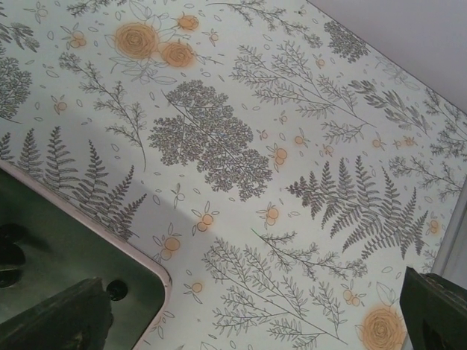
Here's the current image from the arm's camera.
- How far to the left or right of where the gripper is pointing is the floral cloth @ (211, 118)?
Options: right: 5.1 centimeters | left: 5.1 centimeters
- left: 5.1 centimeters
